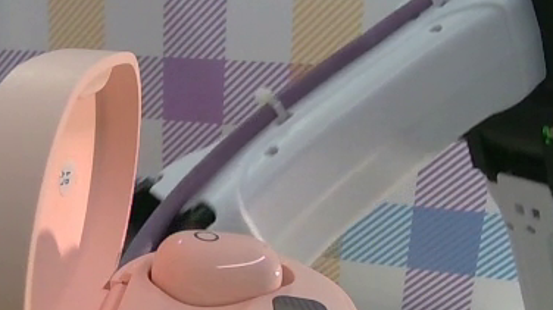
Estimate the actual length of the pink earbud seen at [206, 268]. 0.8 in
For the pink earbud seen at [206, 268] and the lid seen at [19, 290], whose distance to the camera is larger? The pink earbud
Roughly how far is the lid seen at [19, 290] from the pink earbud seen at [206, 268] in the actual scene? 1.4 in
